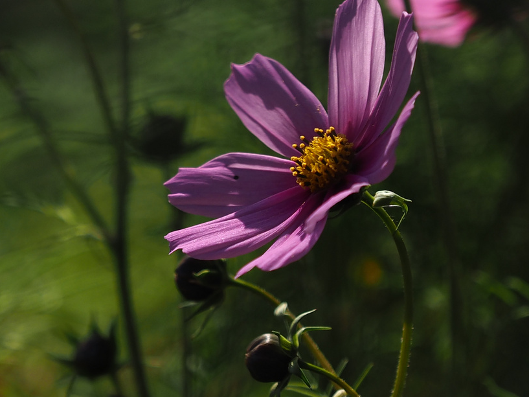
How far off is the green stem located at x=403, y=325 from whoever took this picture? Round it. Answer: About 0.19m
how far away is the spot at pixel x=280, y=149 from the camera in this shot
Round it. Answer: About 0.20m
What distance separates the magenta cosmos flower located at x=300, y=144 from the camera? Round it. Answer: About 0.20m
What depth does the camera see the spot at pixel x=256, y=89 at? Round it. Answer: About 0.20m
What is the distance between the green stem located at x=403, y=325 and the magenta cosmos flower located at x=300, y=144, measured point to point? Round it. Answer: About 0.04m
